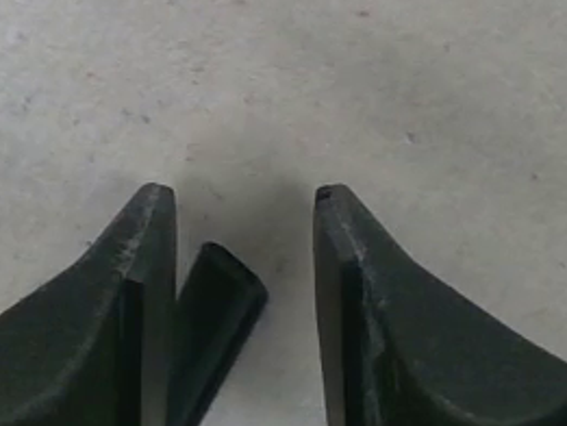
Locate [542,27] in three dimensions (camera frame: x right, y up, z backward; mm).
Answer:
(42, 30, -151)

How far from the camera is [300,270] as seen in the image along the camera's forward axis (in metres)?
0.165

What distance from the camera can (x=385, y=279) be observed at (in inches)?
4.09

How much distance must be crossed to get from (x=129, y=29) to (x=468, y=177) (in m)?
0.061

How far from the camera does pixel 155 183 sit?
15.0cm

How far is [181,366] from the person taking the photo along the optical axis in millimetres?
165

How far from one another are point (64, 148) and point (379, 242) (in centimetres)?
6.3

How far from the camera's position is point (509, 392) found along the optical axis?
72 mm

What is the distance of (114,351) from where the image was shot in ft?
0.302

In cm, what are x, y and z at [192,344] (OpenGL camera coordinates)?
(-1.6, -2.2, -16.4)

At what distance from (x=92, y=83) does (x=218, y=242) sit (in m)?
0.034

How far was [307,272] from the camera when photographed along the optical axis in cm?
16.5

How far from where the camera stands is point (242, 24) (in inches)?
5.92

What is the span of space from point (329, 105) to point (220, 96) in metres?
0.018

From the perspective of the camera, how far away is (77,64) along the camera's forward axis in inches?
5.99

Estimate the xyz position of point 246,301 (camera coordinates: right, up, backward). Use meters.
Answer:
(-0.006, -0.014, -0.161)
